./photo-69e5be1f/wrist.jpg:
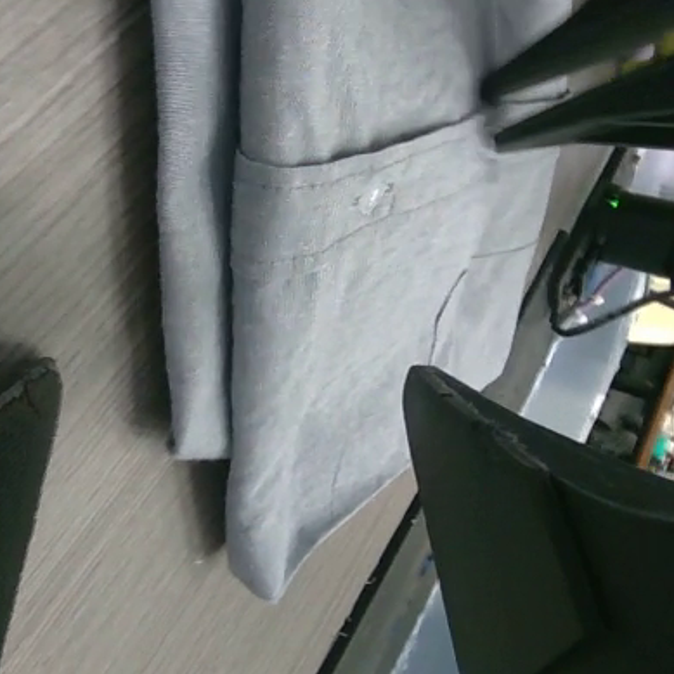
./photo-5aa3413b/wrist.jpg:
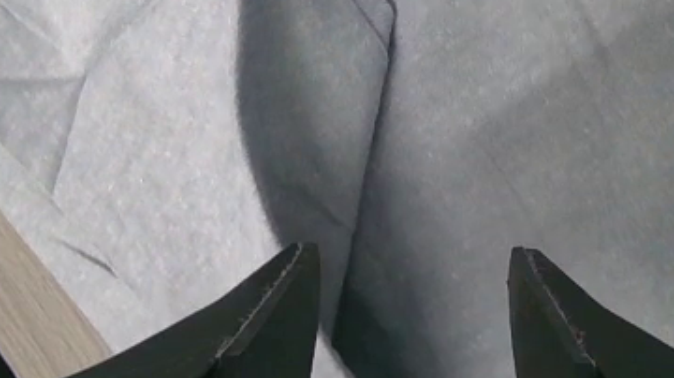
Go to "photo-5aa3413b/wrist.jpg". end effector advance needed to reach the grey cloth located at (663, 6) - 50 millimeters
